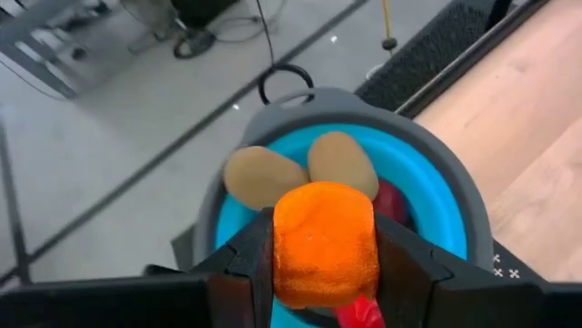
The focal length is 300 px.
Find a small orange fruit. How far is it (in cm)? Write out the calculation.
Pixel: (325, 240)
Opposite edges: (321, 181), (328, 307)
Apparent size = sqrt((328 - 321)^2 + (307 - 181)^2) = 126 px
Actual size ≈ 3.9 cm
Distance from the camera = focal length * actual size / apparent size = 300 * 3.9 / 126 = 9.3 cm
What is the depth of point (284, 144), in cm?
25.6
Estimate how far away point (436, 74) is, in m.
0.824
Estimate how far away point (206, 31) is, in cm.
214.2
